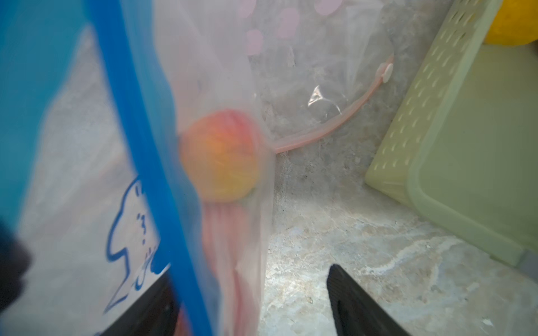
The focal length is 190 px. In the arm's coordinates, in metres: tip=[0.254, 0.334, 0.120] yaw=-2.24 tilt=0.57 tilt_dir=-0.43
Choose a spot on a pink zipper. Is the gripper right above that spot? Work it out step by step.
Pink zipper: at (337, 123)
Going straight down, the gripper lands at: (273, 228)
Error right in the picture ≈ 0.066 m
Error up in the picture ≈ 0.103 m
Picture right, in the arm's axes = (cos(yaw), sin(yaw)) = (cos(-2.24), sin(-2.24)) = (-0.620, -0.784)
Picture up, in the arm's axes = (-sin(yaw), cos(yaw)) = (0.784, -0.620)
Move = error right × picture right + error up × picture up = 0.066 × (-0.620, -0.784) + 0.103 × (0.784, -0.620) = (0.040, -0.116) m
Target = tip + move = (0.254, 0.334) + (0.040, -0.116) = (0.294, 0.218) m
Length of the move = √(0.040² + (-0.116)²) = 0.123 m
Lined up (within 0.02 m)? 0.123 ≥ 0.02, so no
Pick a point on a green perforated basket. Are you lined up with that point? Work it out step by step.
Green perforated basket: at (466, 146)
Going straight down, the gripper lands at: (273, 228)
Error right in the picture ≈ 0.184 m
Error up in the picture ≈ 0.079 m
Picture right, in the arm's axes = (cos(yaw), sin(yaw)) = (cos(-2.24), sin(-2.24)) = (-0.620, -0.784)
Picture up, in the arm's axes = (-sin(yaw), cos(yaw)) = (0.784, -0.620)
Move = error right × picture right + error up × picture up = 0.184 × (-0.620, -0.784) + 0.079 × (0.784, -0.620) = (-0.052, -0.193) m
Target = tip + move = (0.254, 0.334) + (-0.052, -0.193) = (0.202, 0.141) m
Length of the move = √((-0.052)² + (-0.193)²) = 0.200 m
Lined up (within 0.02 m)? 0.200 ≥ 0.02, so no
